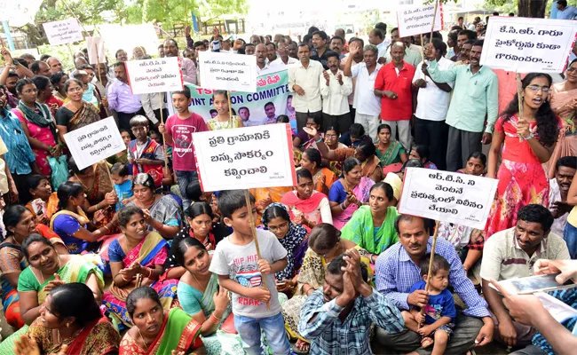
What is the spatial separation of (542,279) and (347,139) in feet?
16.1

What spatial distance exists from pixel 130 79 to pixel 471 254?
481 cm

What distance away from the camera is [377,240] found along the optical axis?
4.48 m

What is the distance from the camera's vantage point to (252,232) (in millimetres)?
3195

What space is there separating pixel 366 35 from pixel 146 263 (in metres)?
24.9

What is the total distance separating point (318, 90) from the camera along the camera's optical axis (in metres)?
7.65

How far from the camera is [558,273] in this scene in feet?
7.71

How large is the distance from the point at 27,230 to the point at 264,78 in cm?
480

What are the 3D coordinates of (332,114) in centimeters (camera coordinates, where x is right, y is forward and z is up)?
(72, 760, 104)

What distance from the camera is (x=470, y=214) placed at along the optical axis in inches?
126

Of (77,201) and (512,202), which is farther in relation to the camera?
(77,201)

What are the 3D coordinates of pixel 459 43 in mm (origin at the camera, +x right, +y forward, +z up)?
(2876, 7840, 2249)

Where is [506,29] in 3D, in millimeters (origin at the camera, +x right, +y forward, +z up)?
(1906, 4074, 1293)

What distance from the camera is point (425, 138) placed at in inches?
276

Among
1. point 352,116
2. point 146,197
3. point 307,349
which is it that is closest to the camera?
point 307,349

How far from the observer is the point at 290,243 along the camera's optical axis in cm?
446

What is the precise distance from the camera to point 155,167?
656cm

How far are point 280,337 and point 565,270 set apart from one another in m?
1.97

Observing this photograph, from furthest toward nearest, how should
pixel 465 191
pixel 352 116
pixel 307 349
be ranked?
pixel 352 116, pixel 307 349, pixel 465 191

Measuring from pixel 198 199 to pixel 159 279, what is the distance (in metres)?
1.48

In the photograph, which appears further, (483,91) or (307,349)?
(483,91)

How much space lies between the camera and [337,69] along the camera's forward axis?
750 cm

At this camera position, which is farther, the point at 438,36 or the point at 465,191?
the point at 438,36
